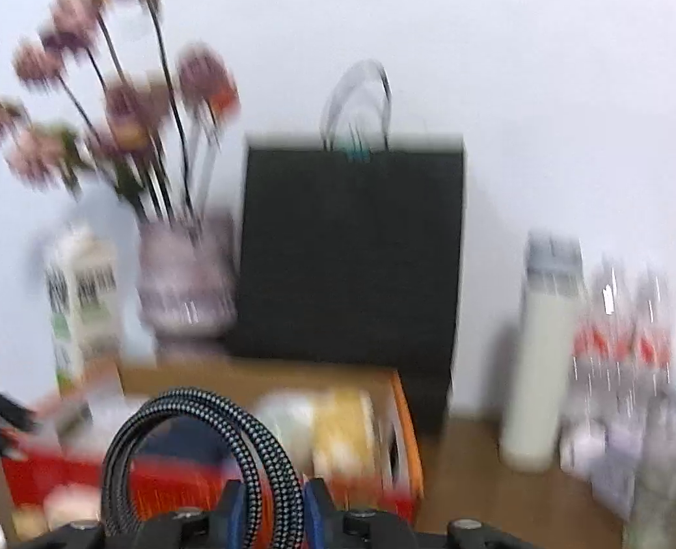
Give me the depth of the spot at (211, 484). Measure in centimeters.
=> Roughly 28.7 centimeters.
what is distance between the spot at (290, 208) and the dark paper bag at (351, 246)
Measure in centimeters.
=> Roughly 8.2 centimeters.
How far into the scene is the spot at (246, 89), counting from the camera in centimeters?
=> Roughly 64.1 centimeters.
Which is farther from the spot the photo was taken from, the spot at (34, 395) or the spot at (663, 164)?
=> The spot at (34, 395).
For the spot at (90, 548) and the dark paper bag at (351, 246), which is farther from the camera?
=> The dark paper bag at (351, 246).
